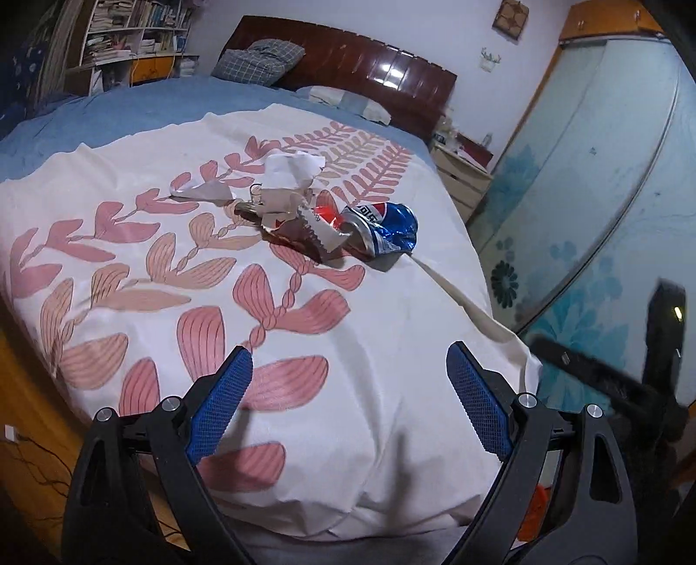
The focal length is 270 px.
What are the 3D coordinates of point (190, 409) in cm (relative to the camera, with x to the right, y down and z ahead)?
(-5.0, 4.1, 6.7)

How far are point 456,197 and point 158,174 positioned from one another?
6.048ft

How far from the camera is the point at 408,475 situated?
0.433ft

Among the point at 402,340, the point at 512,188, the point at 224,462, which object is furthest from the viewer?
the point at 512,188

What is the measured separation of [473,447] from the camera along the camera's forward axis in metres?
0.158

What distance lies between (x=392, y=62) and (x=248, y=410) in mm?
2161

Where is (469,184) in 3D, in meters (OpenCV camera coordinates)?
(0.857, -0.671, 1.673)

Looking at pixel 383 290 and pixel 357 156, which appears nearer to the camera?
pixel 383 290

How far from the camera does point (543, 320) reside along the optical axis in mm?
919

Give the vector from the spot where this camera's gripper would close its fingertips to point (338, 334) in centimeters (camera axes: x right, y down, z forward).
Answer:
(-0.7, 0.7, 6.9)

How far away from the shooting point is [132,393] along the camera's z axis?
0.354 ft

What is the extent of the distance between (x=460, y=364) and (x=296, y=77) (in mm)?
2129

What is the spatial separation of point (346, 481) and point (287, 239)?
9.08 inches

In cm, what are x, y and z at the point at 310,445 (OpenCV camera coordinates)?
(-2.1, 9.4, 12.9)

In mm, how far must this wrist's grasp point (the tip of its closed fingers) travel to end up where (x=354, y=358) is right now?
61

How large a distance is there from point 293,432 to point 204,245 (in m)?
0.209

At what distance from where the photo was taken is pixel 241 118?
699mm

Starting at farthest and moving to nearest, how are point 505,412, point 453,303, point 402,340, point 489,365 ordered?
point 453,303, point 489,365, point 402,340, point 505,412

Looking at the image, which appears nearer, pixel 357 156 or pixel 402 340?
pixel 402 340

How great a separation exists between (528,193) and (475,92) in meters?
0.972

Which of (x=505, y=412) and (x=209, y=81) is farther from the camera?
(x=209, y=81)

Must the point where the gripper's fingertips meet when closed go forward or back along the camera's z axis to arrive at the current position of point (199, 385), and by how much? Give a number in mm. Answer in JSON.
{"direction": "back", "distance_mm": 52}

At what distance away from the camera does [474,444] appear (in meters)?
0.161

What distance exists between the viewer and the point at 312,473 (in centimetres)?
12.1

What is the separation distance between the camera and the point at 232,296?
200 millimetres

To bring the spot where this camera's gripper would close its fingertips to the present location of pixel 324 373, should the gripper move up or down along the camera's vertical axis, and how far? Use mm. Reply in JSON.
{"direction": "down", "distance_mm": 28}

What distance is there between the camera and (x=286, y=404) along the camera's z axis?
5.60 inches
